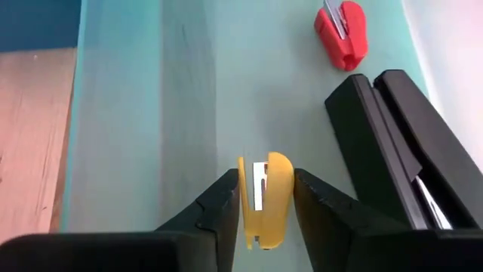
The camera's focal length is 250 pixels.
1. Operator check: the black stapler at column 400, row 143 left or right of TCP?
right
2. What translation, sideways and vertical only, points the jaws at the small yellow stapler at column 266, row 198, in inches?
left 0.1 and down 0.1
3. The small red stapler at column 341, row 31 within 8 inches of the fingers' ends?
Yes.
4. Along the approach vector, what's the offset from the TCP to the black stapler at column 400, row 143, in inches? Just the number.
0.5
5. My hand camera: how far up or down to the black stapler at column 400, row 143 from my aim, in inches?
up 0.4
6. the depth at the small yellow stapler at column 266, row 198, in inches? Just the number.
3.9
